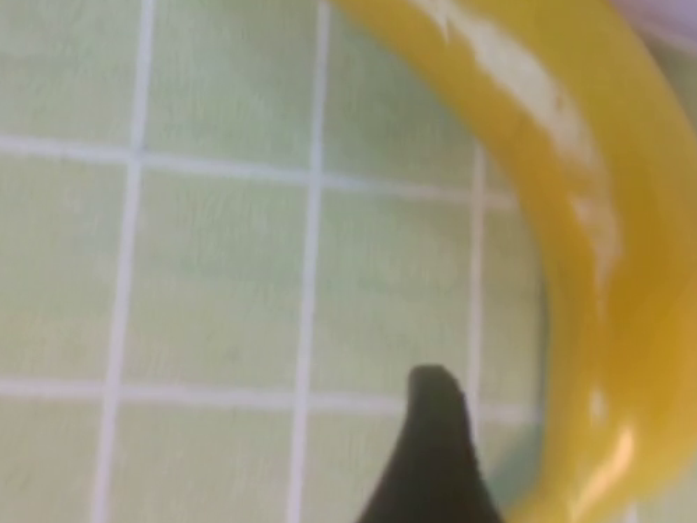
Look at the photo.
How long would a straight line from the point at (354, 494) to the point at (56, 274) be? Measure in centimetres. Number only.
8.5
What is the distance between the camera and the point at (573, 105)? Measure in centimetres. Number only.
18.5
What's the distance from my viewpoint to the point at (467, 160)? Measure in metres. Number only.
0.226
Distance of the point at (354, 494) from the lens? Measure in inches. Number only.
7.9
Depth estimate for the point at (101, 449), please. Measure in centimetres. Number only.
18.5
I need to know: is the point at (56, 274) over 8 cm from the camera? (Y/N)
Y
